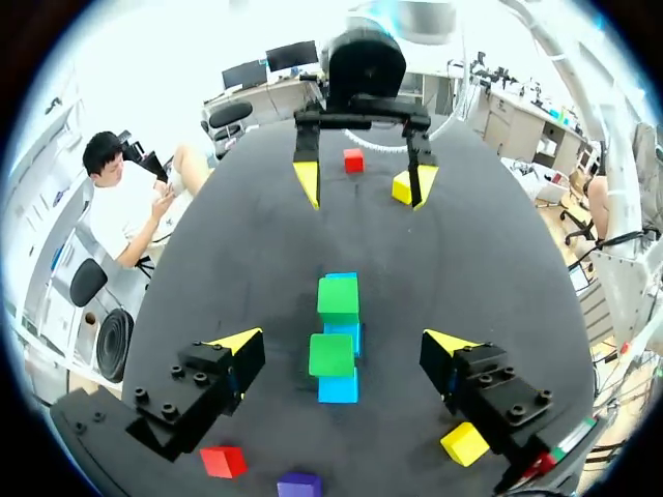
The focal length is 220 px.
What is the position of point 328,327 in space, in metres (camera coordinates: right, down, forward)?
(-0.011, 0.064, 0.179)

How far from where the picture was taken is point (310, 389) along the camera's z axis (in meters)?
0.17

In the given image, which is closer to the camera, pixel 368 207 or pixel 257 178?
pixel 368 207

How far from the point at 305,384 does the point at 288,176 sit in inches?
13.24

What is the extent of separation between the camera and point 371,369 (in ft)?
0.60

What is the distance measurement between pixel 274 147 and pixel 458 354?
0.54m

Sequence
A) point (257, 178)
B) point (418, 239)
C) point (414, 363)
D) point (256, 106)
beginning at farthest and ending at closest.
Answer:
point (256, 106) → point (257, 178) → point (418, 239) → point (414, 363)

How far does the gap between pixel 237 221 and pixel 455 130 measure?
562 millimetres

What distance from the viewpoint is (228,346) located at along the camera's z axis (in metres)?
0.08

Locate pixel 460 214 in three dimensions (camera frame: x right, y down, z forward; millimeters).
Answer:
(174, -56, 282)

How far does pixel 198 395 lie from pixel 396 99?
25.6 cm

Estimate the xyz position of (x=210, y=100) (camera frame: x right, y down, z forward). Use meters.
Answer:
(-1.606, -1.874, 1.826)

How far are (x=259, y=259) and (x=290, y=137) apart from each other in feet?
1.24

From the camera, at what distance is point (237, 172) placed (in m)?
0.42

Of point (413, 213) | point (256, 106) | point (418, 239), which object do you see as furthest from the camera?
point (256, 106)

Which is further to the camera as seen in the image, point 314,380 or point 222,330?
point 222,330

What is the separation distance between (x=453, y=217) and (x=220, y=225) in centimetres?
36.2

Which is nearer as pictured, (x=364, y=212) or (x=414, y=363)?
(x=414, y=363)

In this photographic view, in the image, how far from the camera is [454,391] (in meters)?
0.06

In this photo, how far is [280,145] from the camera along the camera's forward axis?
467mm

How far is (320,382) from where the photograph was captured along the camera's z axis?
15.1 cm

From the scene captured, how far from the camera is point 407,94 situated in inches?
75.28

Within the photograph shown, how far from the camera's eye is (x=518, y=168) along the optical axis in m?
1.28
